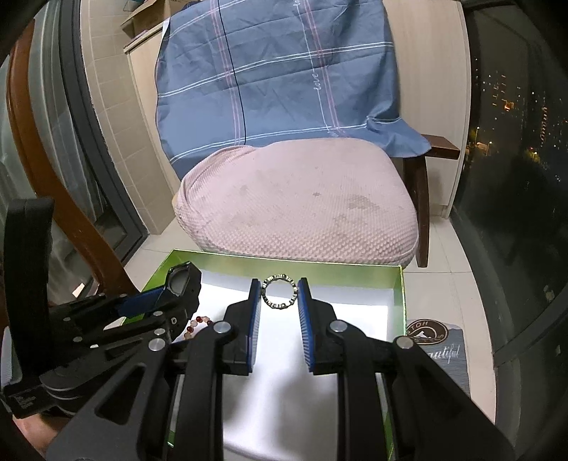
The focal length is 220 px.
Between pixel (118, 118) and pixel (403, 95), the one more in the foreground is pixel (403, 95).
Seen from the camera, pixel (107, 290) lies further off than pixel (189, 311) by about 0.04 m.
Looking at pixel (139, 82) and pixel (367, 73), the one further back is pixel (139, 82).
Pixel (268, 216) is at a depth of 0.27 m.
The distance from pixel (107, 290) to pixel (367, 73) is 0.87 m.
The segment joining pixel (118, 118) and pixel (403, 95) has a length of 1.29 m.
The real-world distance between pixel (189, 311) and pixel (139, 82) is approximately 1.24 m.
